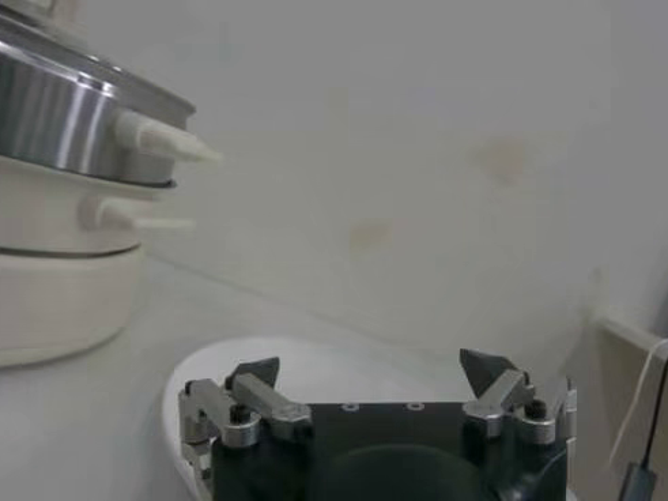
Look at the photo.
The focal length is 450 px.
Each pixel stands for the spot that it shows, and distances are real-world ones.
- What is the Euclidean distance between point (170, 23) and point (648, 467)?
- The distance is about 88.2 cm.
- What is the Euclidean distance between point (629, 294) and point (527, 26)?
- The distance is about 44.6 cm.
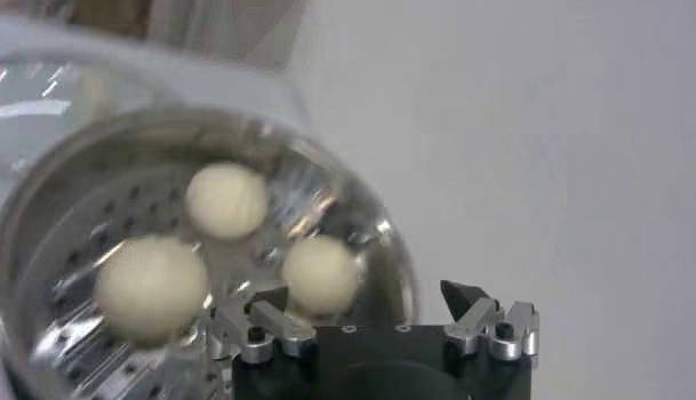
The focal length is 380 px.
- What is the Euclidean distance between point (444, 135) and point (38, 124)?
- The distance is about 56.4 cm.
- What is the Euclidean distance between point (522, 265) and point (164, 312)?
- The distance is about 39.9 cm.
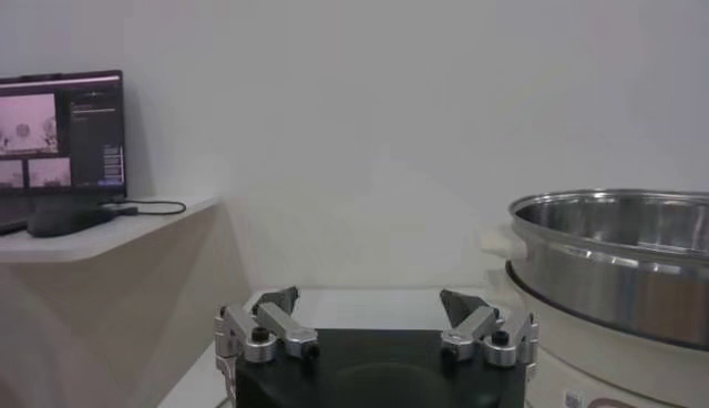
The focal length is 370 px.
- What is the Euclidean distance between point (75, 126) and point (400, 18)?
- The distance is about 67.7 cm.
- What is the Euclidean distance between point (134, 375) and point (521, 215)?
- The distance is about 95.1 cm.
